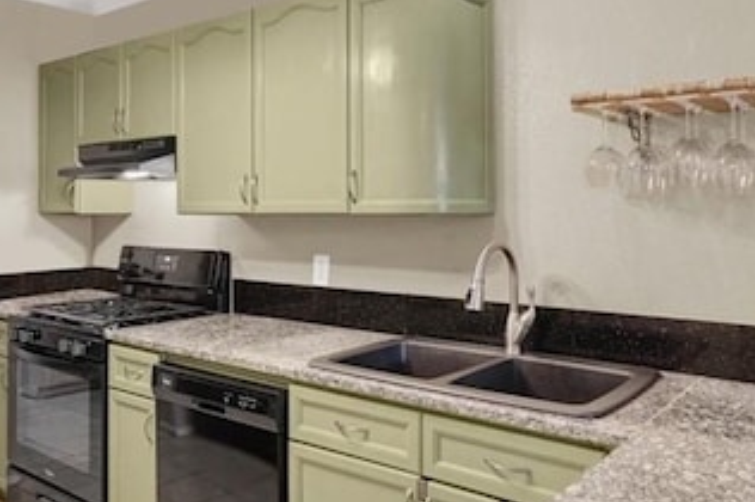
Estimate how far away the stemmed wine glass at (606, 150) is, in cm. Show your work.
Edges: (612, 123), (593, 187)
True size ~ 19.4 cm
Size in pixels = sqrt((612 - 593)**2 + (187 - 123)**2) = 67 px
Focal length ~ 700 px
Distance = focal length * true size / size in pixels = 700 * 19.4 / 67 = 202.7 cm
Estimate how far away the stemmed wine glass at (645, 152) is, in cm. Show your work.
Edges: (647, 114), (647, 198)
True size ~ 23.5 cm
Size in pixels = 198 - 114 = 84 px
Distance = focal length * true size / size in pixels = 700 * 23.5 / 84 = 195.8 cm
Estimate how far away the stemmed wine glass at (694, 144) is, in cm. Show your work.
Edges: (684, 102), (708, 185)
True size ~ 23.1 cm
Size in pixels = sqrt((708 - 684)**2 + (185 - 102)**2) = 86 px
Distance = focal length * true size / size in pixels = 700 * 23.1 / 86 = 188.0 cm
